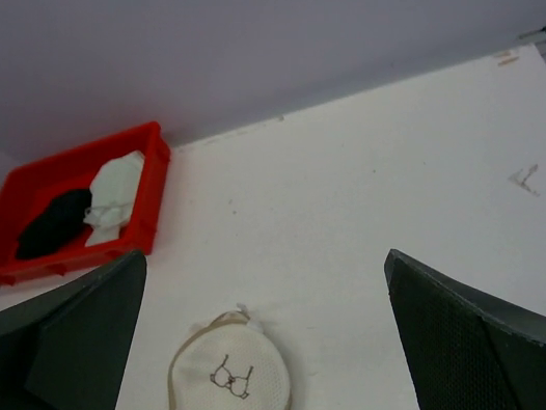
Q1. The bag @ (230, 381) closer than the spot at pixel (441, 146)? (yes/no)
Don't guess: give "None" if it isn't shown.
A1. Yes

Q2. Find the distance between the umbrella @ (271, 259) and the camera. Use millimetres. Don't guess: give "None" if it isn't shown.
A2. None

